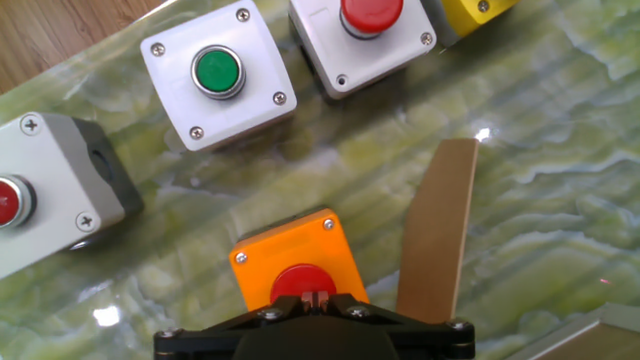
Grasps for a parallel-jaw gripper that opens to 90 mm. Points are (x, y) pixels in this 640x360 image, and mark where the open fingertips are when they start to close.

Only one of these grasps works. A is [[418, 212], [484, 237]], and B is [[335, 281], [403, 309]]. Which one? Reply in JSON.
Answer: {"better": "A", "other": "misses"}

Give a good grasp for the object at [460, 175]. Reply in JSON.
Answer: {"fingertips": [[421, 168], [495, 199]]}

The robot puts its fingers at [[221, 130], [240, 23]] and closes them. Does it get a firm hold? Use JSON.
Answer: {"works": true}

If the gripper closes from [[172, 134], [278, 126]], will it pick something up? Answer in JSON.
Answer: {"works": false, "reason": "misses"}

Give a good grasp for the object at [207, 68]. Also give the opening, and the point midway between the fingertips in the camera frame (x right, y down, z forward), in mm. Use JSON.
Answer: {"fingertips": [[174, 88], [262, 62]], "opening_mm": 52, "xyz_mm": [-59, -58, 259]}

